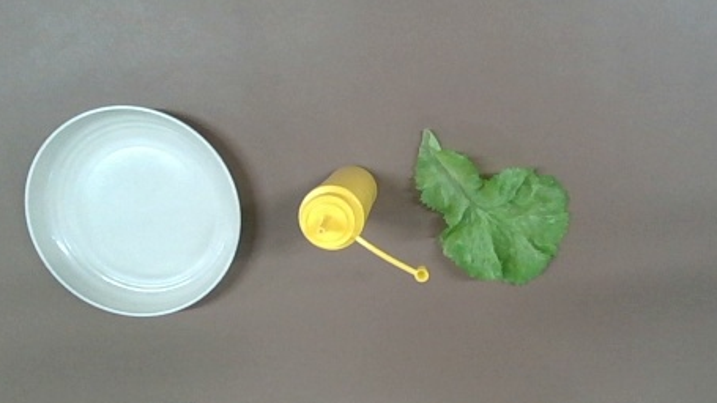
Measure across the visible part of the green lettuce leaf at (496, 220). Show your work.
Actual size: about 14.0 cm
Edge pixels: (419, 191), (558, 244)
Size in pixels = sqrt((558 - 419)^2 + (244 - 191)^2) = 149 px
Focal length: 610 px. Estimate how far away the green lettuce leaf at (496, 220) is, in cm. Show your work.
Depth = focal length * actual size / size in pixels = 610 * 14.0 / 149 = 57.3 cm
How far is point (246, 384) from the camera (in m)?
0.614
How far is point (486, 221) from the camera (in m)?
0.562
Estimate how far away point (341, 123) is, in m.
0.564
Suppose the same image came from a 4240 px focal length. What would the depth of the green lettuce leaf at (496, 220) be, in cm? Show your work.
Depth = focal length * actual size / size in pixels = 4240 * 14.0 / 149 = 398.4 cm
